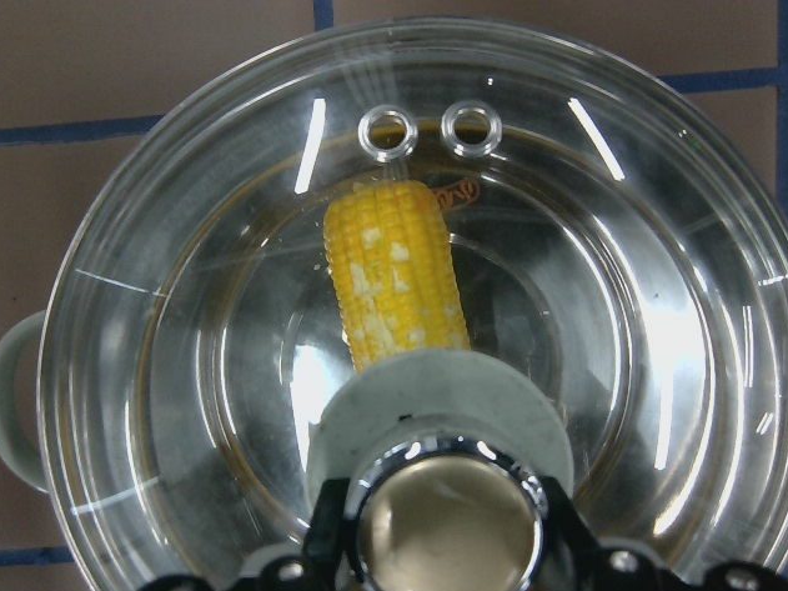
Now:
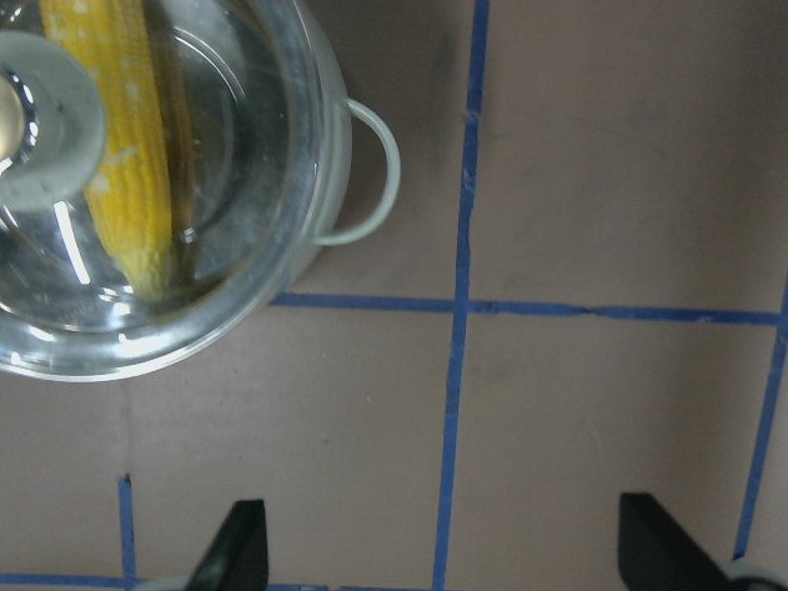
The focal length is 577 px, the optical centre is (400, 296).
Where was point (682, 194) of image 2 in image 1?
out of view
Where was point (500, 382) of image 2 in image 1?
out of view
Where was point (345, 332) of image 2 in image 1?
hidden
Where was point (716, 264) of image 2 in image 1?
out of view
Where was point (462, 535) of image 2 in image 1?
out of view
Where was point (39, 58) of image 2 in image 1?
[489, 403]
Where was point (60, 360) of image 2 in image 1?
out of view
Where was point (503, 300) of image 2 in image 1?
out of view
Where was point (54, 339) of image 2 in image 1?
out of view
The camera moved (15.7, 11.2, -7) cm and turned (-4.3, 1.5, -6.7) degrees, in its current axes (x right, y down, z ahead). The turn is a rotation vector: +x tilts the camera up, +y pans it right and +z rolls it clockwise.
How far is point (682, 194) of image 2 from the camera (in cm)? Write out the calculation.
In image 1: out of view, so can't triangulate
Depth by eye ≈ 40.3 cm
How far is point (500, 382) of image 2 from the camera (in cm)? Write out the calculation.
In image 1: out of view, so can't triangulate
Depth by eye ≈ 42.9 cm
